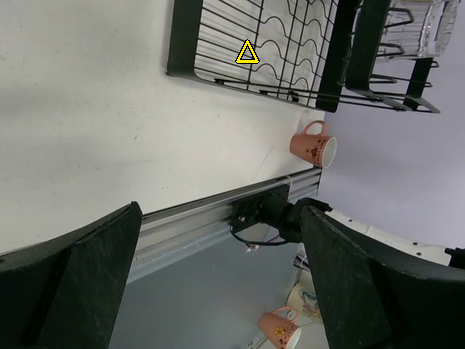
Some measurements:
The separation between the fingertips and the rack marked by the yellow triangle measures 35.5 centimeters.
